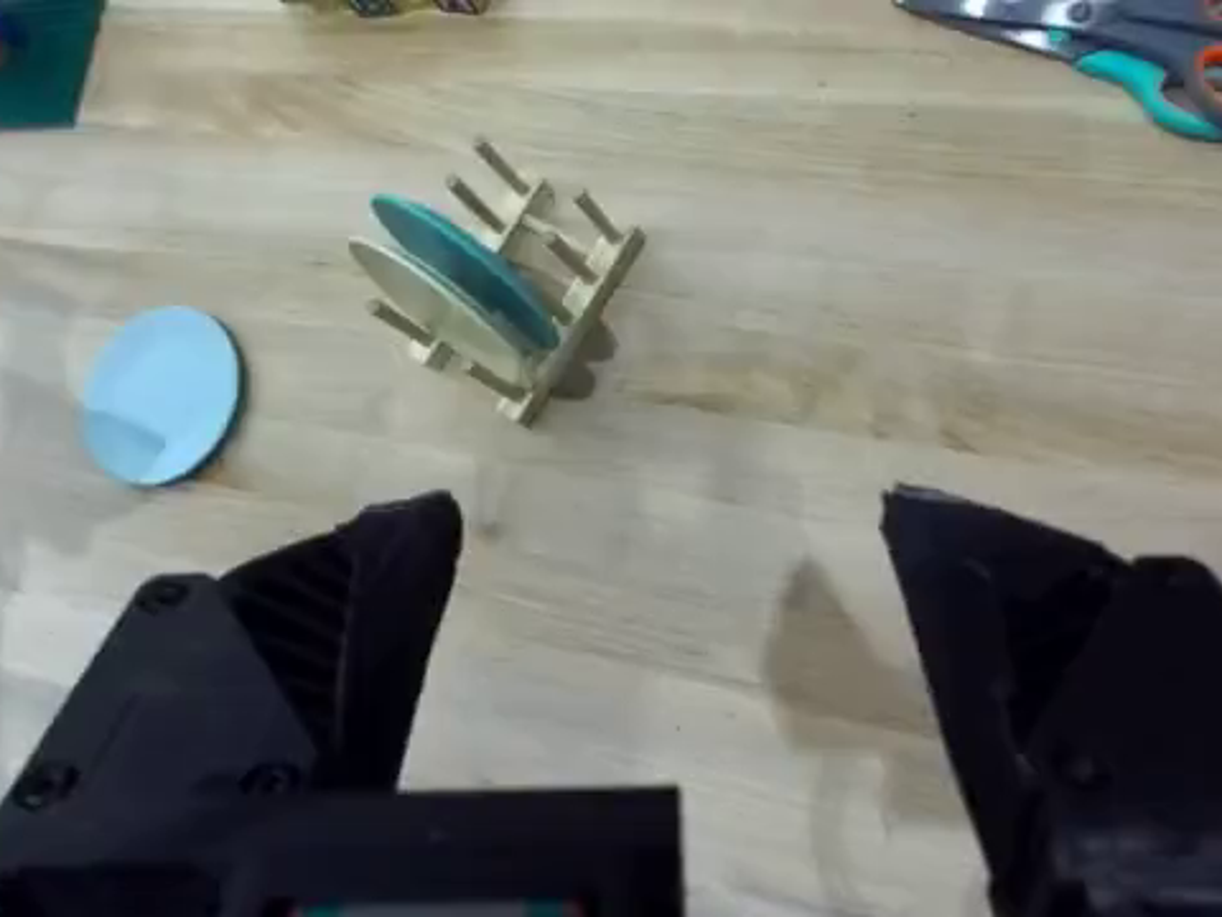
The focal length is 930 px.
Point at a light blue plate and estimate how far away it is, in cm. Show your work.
Position in the image: (164, 383)
Endpoints: (133, 483), (191, 309)
Span in pixels = sqrt((191 - 133)^2 + (483 - 309)^2) = 183 px
Physical span ≈ 11.4 cm
Distance = focal length * physical span / span in pixels = 930 * 11.4 / 183 = 57.9 cm
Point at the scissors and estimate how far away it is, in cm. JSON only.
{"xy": [1200, 39], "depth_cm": 44.6}
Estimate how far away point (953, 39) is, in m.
0.501
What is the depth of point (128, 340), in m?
0.601
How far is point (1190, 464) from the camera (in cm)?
42.8
